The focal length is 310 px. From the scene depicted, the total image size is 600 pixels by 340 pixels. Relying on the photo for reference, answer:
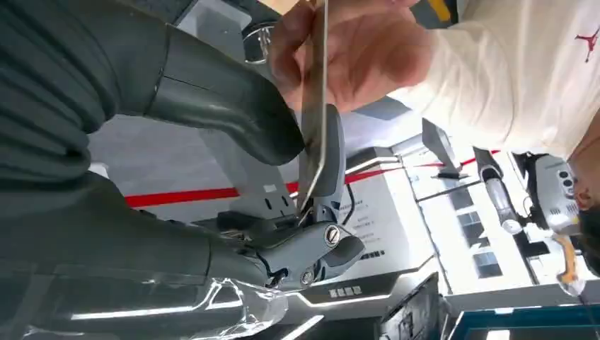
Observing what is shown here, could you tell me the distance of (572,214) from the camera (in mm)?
1354

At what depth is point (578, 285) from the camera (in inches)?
53.99

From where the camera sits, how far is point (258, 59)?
194.7 centimetres

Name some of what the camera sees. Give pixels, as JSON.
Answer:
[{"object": "card", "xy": [315, 106]}]
